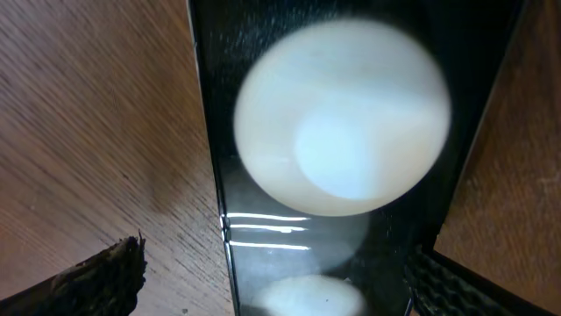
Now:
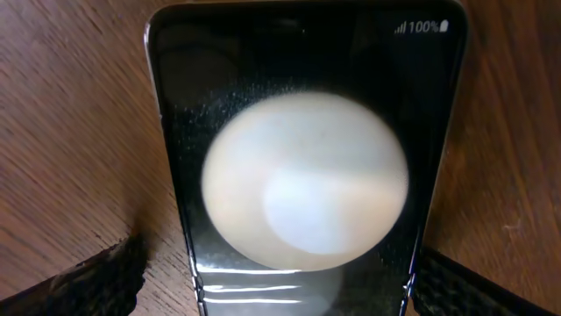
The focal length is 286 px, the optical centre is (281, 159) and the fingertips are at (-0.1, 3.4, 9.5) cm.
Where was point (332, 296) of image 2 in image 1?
[357, 243]
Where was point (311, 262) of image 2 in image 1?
[340, 206]
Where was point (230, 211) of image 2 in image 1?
[261, 149]
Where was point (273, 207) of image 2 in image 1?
[304, 146]
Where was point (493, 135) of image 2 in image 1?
[543, 78]
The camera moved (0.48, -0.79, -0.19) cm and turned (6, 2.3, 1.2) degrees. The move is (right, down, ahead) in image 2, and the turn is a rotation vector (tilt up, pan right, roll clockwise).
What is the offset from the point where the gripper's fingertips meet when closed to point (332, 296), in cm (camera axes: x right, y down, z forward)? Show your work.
Match in image 1: (357, 243)
Lens distortion: small
Corrected for the turn = (357, 243) rotated by (-6, -2.3, -1.2) degrees = (349, 274)
Disparity in y = 274 - 296 = -22 px
Pixels from centre = 274 - 159 = 115 px
Depth = (focal length * move down - pixels from centre * move ahead) / disparity = (286 * (-0.79) - 115 * (-0.19)) / (-22) = (-225.94 - (-21.85)) / (-22) = -204.09 / (-22) = 9.3 cm
Right of the camera = (x - centre x) * depth / focal length = (332 - 281) * 9.3 / 286 = 1.7 cm
Down from the camera = (y - centre y) * depth / focal length = (296 - 159) * 9.3 / 286 = 4.5 cm
Offset = (right, down, depth) - fingertips = (1.7, 4.5, 9.3) - (-0.1, 3.4, 9.5) = (1.8, 1.1, -0.2) cm
Between the fingers? yes
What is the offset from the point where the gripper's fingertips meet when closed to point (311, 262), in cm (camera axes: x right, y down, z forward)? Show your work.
Match in image 1: (340, 206)
Lens distortion: small
Corrected for the turn = (340, 206) rotated by (-6, -2.3, -1.2) degrees = (331, 236)
Disparity in y = 236 - 262 = -26 px
Pixels from centre = 236 - 159 = 77 px
Depth = (focal length * move down - pixels from centre * move ahead) / disparity = (286 * (-0.79) - 77 * (-0.19)) / (-26) = (-225.94 - (-14.63)) / (-26) = -211.31 / (-26) = 8.1 cm
Right of the camera = (x - centre x) * depth / focal length = (311 - 281) * 8.1 / 286 = 0.8 cm
Down from the camera = (y - centre y) * depth / focal length = (262 - 159) * 8.1 / 286 = 2.9 cm
Offset = (right, down, depth) - fingertips = (0.8, 2.9, 8.1) - (-0.1, 3.4, 9.5) = (0.9, -0.5, -1.4) cm
Between the fingers? maybe
